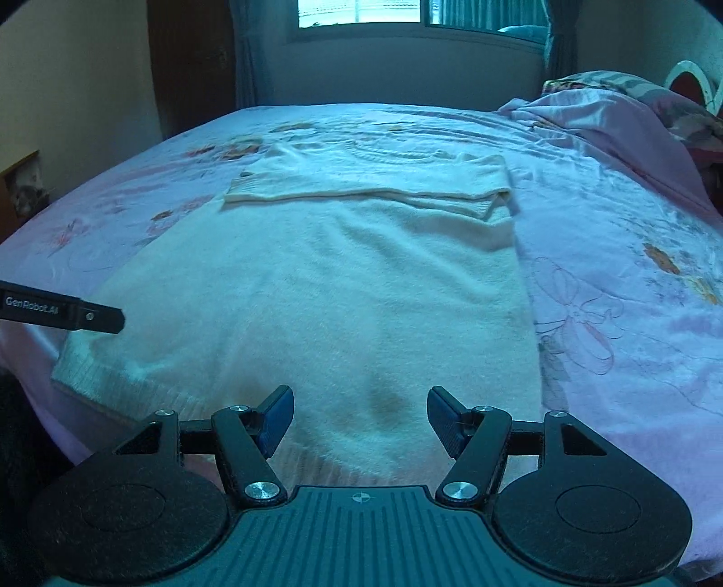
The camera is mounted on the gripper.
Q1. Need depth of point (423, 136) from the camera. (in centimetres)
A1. 65.7

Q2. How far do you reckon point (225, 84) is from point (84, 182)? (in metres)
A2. 1.252

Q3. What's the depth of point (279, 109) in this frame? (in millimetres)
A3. 1202

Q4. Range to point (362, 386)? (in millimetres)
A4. 187

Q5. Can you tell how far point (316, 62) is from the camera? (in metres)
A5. 1.671

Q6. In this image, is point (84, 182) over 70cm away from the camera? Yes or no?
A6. Yes

